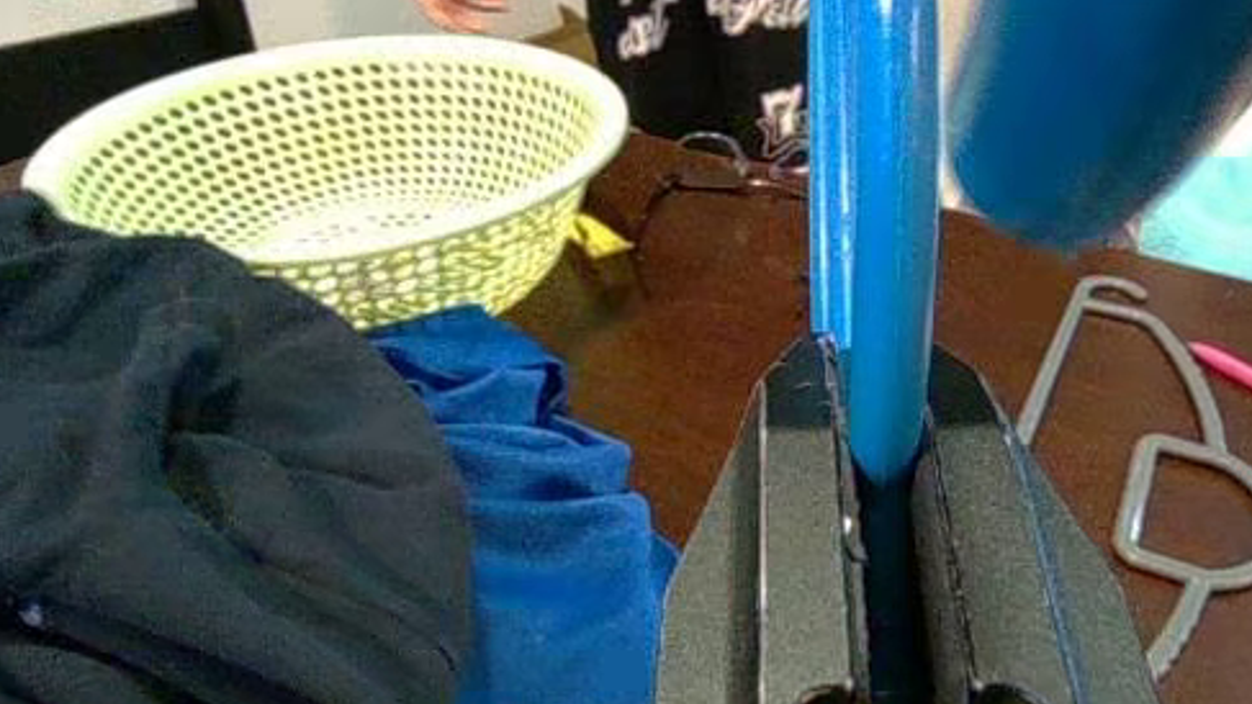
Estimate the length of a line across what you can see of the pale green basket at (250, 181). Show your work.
Actual span ≈ 27.4 cm
Endpoints: (24, 181), (587, 181)
Span in pixels = 587 - 24 = 563 px
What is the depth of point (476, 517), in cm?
31.8
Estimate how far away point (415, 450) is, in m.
0.304
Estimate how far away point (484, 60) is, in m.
0.662
